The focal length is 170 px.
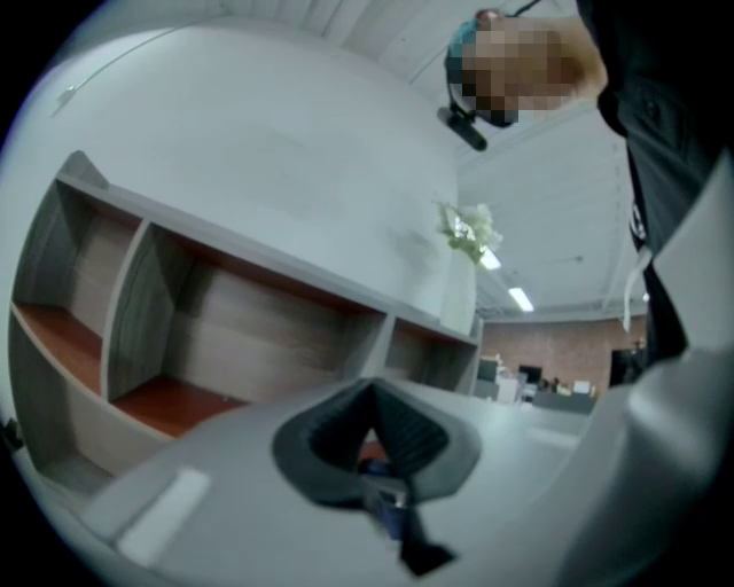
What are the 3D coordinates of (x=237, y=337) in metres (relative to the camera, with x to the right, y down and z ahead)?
(-0.211, 0.072, 0.237)

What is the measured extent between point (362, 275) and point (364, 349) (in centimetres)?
17.1

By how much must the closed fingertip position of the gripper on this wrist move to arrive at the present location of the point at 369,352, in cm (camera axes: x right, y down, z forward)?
(-0.6, 2.5, 11.3)

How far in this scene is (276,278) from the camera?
189mm

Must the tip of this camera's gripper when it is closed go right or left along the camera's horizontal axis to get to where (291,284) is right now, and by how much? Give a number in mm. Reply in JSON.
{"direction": "left", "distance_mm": 102}

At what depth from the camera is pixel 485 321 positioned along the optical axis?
14.807ft

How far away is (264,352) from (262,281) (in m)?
0.12

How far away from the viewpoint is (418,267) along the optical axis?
1.493 feet

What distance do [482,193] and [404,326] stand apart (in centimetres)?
194.3

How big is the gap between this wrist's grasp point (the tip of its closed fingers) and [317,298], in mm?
172

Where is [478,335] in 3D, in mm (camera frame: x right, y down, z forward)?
(240, 91, 334)

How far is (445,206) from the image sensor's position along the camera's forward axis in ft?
1.19

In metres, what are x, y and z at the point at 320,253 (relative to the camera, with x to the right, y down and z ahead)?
(-0.091, -0.076, 0.320)

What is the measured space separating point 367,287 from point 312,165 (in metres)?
0.30

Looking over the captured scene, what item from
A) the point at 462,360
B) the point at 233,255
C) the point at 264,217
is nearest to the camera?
the point at 233,255

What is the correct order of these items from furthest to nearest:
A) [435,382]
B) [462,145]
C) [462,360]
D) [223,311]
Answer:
1. [462,145]
2. [435,382]
3. [462,360]
4. [223,311]

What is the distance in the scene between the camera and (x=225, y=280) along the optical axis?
0.23 metres

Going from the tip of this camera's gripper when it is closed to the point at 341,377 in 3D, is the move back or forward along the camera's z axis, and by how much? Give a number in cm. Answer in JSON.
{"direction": "forward", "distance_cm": 16.5}

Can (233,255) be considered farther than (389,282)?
No

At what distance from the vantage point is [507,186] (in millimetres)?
1251

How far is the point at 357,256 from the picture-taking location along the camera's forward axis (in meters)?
0.36

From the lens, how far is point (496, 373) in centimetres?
176.7

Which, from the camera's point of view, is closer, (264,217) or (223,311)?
(223,311)

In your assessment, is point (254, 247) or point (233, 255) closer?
point (233, 255)

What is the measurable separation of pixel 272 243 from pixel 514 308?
537.7 centimetres

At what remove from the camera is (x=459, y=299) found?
0.33m

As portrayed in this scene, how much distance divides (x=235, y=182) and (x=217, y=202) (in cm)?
5.3
